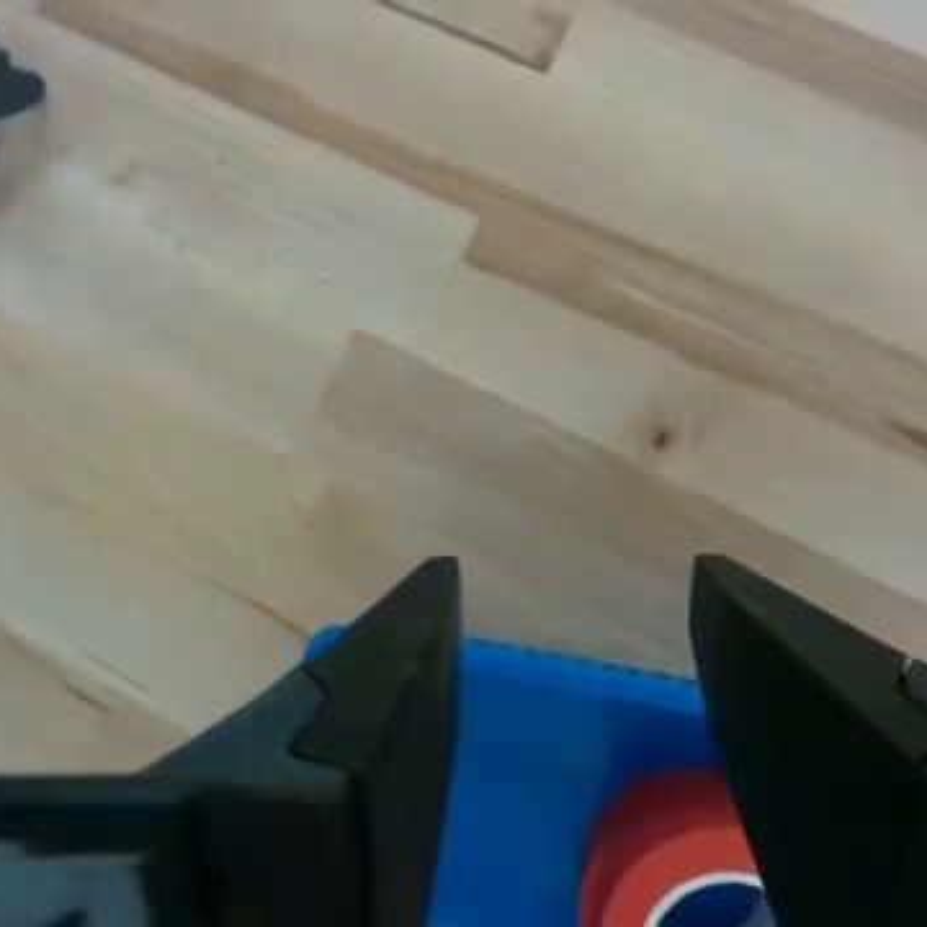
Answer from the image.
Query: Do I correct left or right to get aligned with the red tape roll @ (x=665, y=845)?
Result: Right.
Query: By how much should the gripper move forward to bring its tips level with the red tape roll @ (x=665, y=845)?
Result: 58 millimeters.
